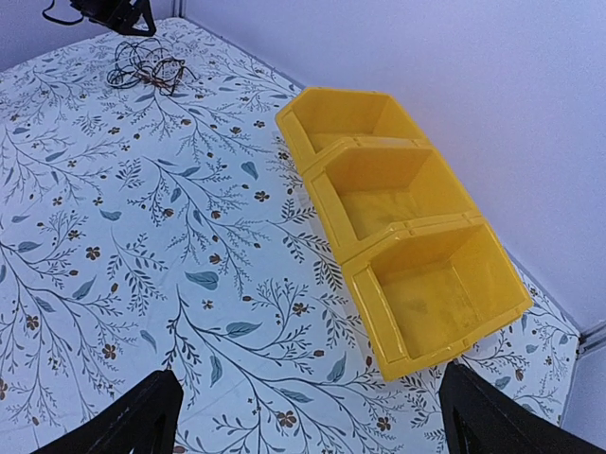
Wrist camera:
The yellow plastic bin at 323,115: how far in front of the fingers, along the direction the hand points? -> Around 40.8 cm forward.
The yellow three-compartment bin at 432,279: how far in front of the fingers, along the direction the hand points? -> Around 23.5 cm forward.
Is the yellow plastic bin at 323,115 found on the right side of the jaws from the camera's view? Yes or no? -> Yes.
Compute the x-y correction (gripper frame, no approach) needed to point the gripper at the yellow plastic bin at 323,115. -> Go 2.8 cm right and 3.9 cm up.
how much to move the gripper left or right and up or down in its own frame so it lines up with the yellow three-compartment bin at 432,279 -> It's 15.2 cm right and 12.5 cm down.
